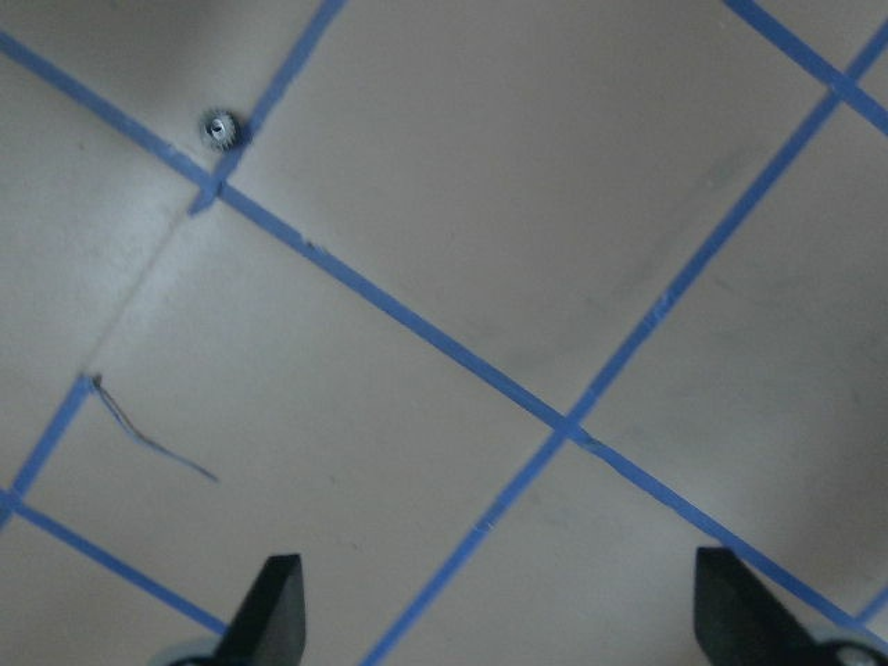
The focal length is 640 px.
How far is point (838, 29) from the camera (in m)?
0.334
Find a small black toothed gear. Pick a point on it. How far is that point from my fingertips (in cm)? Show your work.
Where the fingertips would meet: pixel (495, 569), depth ≈ 16.0 cm
Small black toothed gear: pixel (219, 128), depth ≈ 34.7 cm
Forward = object depth − fingertip depth = 34.7 − 16.0 = 18.7 cm
Right of the fingertips ≈ -13.7 cm
Down from the fingertips ≈ -16.9 cm
Distance = √(forward² + right² + down²) = √(18.7² + (-13.7)² + (-16.9)²) = 28.7 cm
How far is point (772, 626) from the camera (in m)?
0.111
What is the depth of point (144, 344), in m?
0.374
